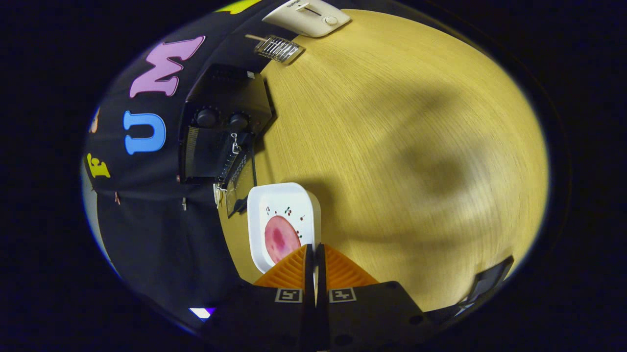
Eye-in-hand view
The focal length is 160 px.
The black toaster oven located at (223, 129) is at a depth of 0.257 meters.
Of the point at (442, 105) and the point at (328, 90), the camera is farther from the point at (328, 90).
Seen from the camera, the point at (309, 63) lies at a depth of 0.226 meters.
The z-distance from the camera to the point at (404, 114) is 0.139 meters.
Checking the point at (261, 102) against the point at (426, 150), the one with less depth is the point at (426, 150).
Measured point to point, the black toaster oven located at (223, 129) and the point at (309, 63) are 0.225 meters apart.
